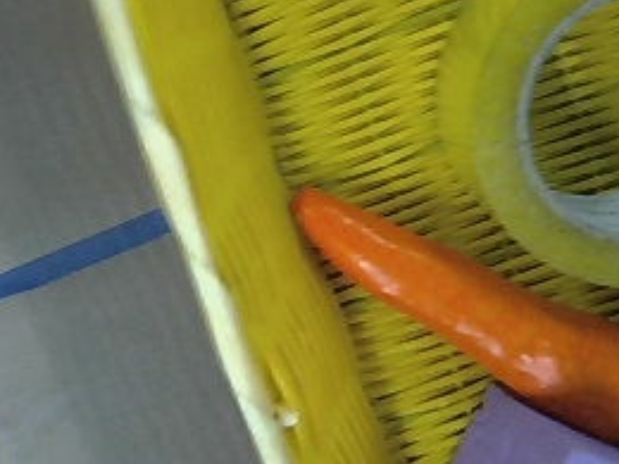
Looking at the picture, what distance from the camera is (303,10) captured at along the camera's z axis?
0.372 meters

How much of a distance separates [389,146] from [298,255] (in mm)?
50

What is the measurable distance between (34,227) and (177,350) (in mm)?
69

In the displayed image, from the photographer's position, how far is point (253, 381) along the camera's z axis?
0.337 metres

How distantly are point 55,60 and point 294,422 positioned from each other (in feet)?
0.475

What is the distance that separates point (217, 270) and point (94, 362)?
0.097 metres

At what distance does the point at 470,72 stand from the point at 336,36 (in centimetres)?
5.2

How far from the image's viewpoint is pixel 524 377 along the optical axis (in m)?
0.382

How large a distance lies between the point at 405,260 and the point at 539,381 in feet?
0.196

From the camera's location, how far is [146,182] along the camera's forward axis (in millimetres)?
387

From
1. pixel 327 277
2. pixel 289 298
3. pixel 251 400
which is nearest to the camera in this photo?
pixel 251 400

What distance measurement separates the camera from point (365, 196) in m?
0.390

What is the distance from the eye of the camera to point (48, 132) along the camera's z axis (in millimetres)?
377

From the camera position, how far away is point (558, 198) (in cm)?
39.3

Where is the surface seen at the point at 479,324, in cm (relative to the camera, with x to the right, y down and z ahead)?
(5.6, 3.1, 37.8)

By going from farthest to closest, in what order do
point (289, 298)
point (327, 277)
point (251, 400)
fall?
point (327, 277), point (289, 298), point (251, 400)

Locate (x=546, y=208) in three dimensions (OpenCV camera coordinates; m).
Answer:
(0.073, -0.008, 0.352)

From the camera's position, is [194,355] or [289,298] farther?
[194,355]

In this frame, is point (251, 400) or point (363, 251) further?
point (363, 251)

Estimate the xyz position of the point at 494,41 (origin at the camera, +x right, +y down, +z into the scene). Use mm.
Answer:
(56, -58, 338)

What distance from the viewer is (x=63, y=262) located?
39.1 centimetres

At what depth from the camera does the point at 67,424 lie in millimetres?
408

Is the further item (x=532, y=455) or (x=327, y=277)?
(x=327, y=277)
